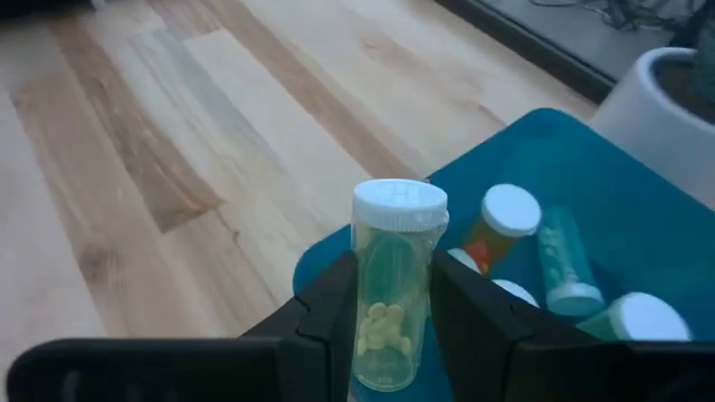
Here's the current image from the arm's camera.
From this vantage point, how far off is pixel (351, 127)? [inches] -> ~11.1in
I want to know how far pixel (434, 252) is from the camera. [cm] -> ~10.3cm
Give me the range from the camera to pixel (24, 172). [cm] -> ~23.2cm
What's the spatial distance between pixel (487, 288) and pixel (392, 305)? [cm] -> ~3.1cm
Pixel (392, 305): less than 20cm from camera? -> yes
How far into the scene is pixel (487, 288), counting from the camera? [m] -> ~0.079m
